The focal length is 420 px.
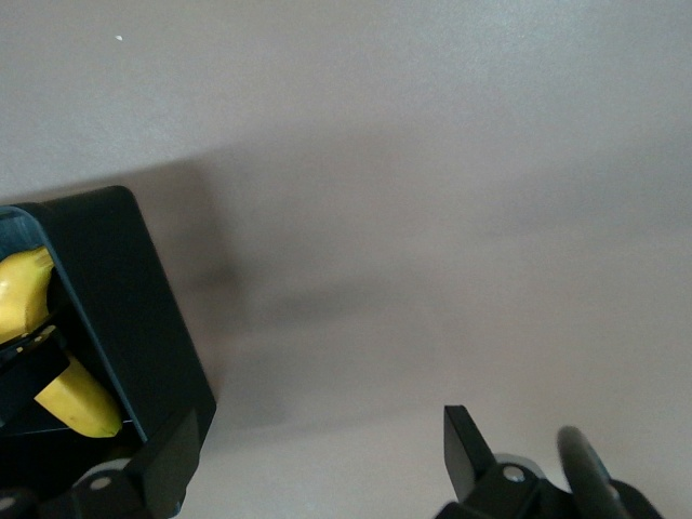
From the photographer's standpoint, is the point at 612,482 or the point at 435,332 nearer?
the point at 612,482

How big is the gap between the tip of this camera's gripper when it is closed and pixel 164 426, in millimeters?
58

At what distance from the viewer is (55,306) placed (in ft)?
1.06

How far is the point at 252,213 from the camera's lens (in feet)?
1.06

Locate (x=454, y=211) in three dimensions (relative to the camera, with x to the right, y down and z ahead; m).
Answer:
(0.078, -0.037, 0.308)

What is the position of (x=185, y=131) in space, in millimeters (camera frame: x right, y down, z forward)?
(-120, -95, 305)

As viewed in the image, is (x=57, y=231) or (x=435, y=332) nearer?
(x=57, y=231)

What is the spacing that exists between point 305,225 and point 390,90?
0.12m

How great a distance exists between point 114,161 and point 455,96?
0.26 metres

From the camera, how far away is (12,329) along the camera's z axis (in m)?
0.30

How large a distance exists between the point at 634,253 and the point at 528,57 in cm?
16.2

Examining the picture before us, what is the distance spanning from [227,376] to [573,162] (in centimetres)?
33.1

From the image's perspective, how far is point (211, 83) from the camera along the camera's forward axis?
29.1 cm

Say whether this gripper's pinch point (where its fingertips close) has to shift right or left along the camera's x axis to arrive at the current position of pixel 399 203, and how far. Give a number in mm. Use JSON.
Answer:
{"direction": "right", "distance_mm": 48}

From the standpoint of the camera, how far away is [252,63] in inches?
11.15

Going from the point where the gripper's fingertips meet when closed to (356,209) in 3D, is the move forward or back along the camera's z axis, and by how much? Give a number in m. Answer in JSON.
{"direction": "forward", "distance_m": 0.151}

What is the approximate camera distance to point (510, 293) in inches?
12.87

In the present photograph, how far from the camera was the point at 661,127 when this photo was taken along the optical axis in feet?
0.90

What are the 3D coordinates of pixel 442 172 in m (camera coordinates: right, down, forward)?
(0.067, -0.063, 0.298)

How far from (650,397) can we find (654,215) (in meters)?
0.16

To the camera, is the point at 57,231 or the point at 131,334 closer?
the point at 57,231

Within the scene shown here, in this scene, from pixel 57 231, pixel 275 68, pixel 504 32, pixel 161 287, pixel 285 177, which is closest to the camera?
pixel 57 231

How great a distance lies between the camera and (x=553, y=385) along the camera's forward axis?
0.35 metres

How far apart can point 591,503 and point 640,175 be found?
26.8 centimetres

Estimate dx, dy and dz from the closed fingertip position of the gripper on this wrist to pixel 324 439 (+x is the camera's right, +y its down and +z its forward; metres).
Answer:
(-0.012, 0.112, 0.237)

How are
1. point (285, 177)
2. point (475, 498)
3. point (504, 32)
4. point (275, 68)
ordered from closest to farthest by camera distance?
point (475, 498) → point (504, 32) → point (275, 68) → point (285, 177)

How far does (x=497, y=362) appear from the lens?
13.82 inches
